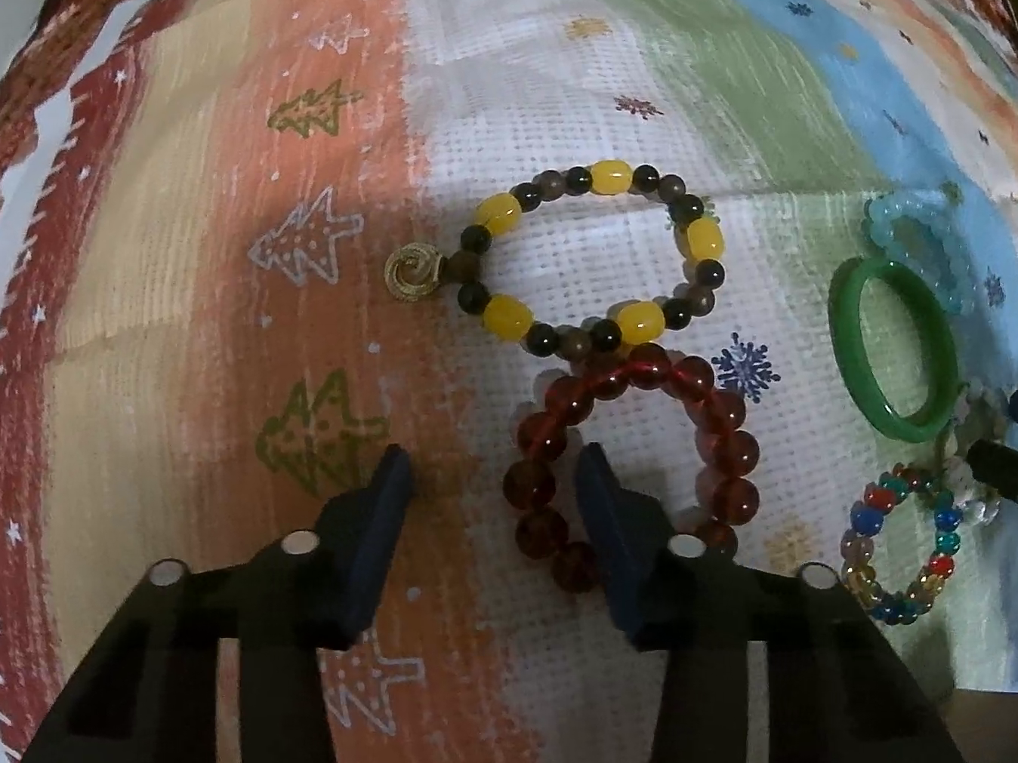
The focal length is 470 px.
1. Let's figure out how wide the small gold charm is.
That'd be about 18 mm.
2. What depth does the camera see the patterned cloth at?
It's roughly 138 mm from the lens.
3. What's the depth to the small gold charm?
That's 144 mm.
